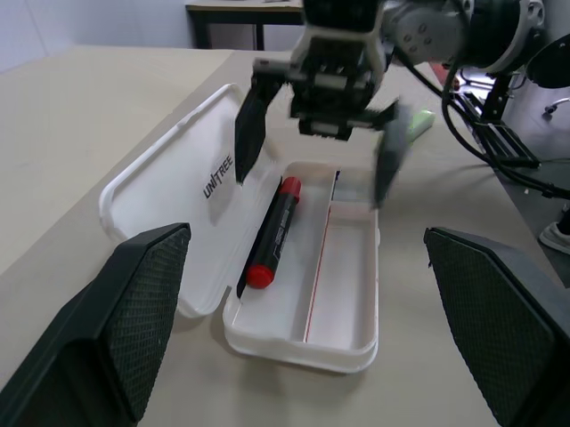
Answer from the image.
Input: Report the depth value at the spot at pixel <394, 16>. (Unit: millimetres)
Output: 241 millimetres.
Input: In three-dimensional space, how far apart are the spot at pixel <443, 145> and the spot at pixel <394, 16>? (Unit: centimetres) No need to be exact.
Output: 17 centimetres.
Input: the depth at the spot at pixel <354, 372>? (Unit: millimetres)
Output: 167 millimetres.
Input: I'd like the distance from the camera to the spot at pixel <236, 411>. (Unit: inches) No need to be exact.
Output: 6 inches.
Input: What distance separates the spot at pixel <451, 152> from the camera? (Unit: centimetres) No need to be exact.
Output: 36 centimetres.
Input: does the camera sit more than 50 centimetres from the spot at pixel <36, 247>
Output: No.
